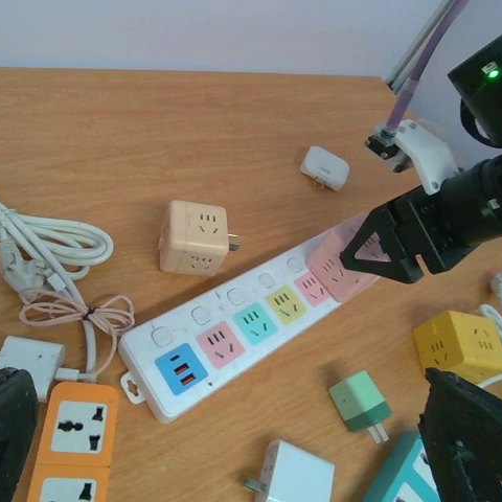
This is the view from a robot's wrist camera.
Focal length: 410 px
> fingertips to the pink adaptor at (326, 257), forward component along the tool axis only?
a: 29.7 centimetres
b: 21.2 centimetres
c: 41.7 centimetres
a
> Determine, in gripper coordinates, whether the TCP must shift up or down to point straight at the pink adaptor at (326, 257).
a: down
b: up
a
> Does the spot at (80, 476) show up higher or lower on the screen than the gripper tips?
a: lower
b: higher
a
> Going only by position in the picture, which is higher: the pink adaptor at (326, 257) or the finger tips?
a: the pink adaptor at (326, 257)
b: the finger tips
a
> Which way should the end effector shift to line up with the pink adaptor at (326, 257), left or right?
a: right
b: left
a
